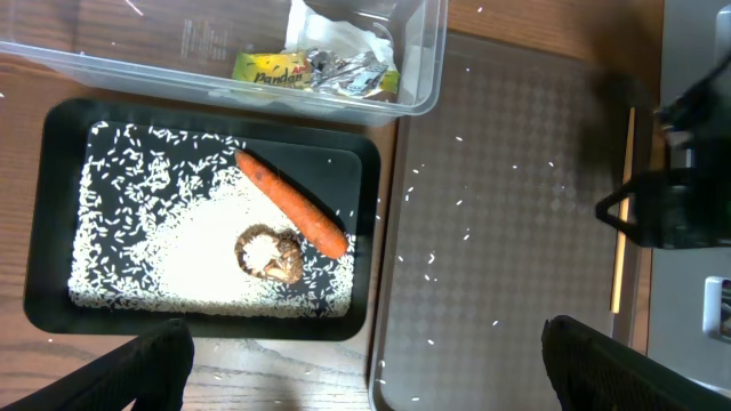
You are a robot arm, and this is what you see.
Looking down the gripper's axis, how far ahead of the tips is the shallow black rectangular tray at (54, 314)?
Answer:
Looks like 0.171 m.
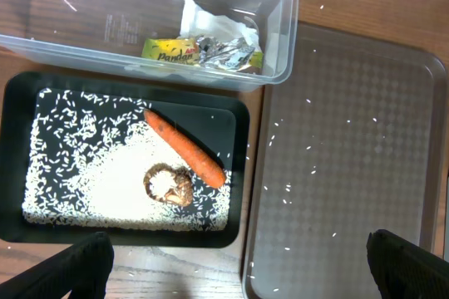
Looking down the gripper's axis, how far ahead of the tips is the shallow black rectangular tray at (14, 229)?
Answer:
Looks like 0.171 m.
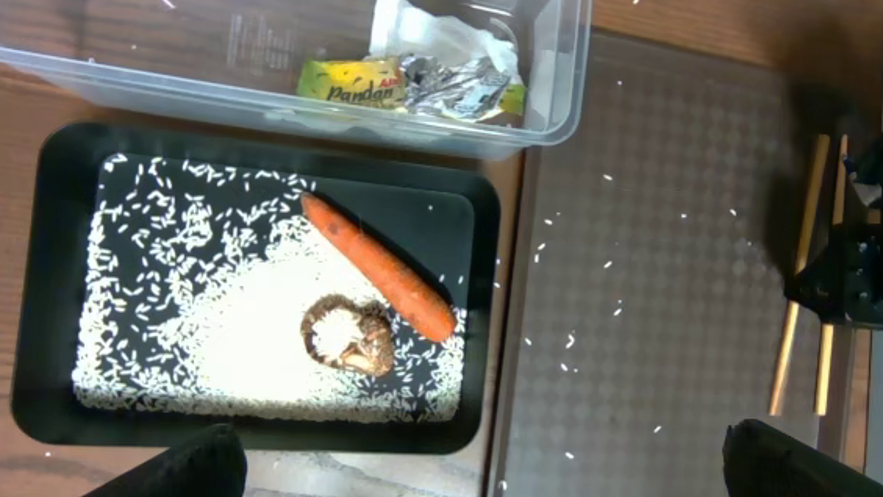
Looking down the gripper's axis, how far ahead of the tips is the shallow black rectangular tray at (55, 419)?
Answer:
Looks like 0.170 m.
